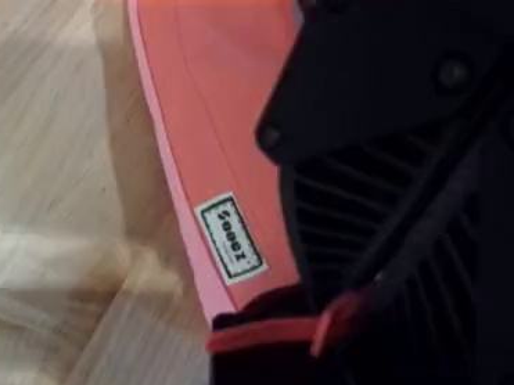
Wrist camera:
How far does the small white label extend at its longest, in mm? -> 30 mm
Report the depth value at the small white label. [mm] -> 178 mm
Looking at the small white label, how wide is it, in mm? -> 15 mm
